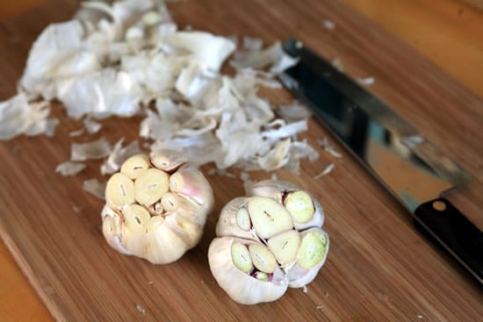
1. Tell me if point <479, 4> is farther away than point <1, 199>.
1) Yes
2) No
1
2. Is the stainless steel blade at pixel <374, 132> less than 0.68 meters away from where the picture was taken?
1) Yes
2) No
1
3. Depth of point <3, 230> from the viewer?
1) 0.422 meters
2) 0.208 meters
1
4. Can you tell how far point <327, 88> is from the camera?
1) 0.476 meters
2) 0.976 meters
1
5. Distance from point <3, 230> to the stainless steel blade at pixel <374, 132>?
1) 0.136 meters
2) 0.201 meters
2
